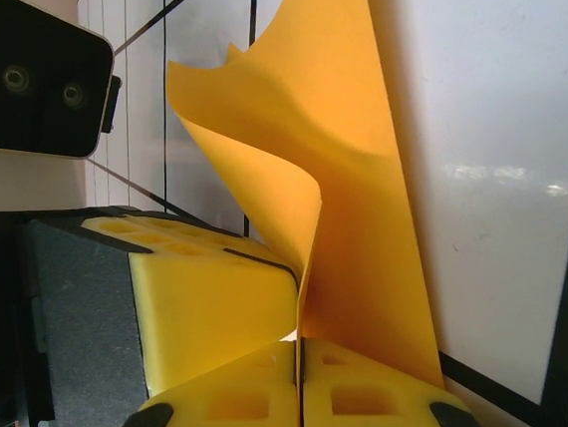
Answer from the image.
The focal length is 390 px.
**Question:** From where this photo was taken, how far away is the spot at <100, 81>? In centimetres, please.
**Answer:** 14.1 cm

**Question:** From where this photo was taken, how far away is the spot at <75, 27>? In centimetres, please.
**Answer:** 12.8 cm

**Question:** From where this photo was taken, how far away is the spot at <41, 358>? In centimetres, please.
**Answer:** 10.8 cm

